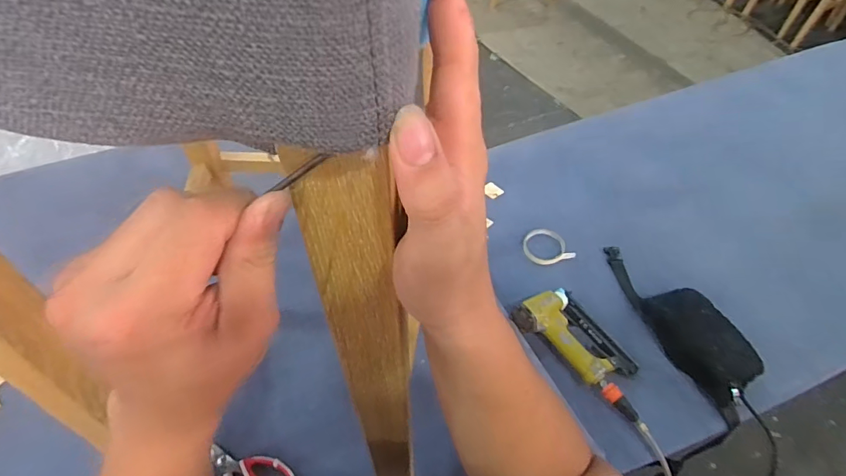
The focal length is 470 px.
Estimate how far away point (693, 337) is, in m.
0.765
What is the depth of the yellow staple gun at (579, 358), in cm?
78.5
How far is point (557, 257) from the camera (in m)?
0.950
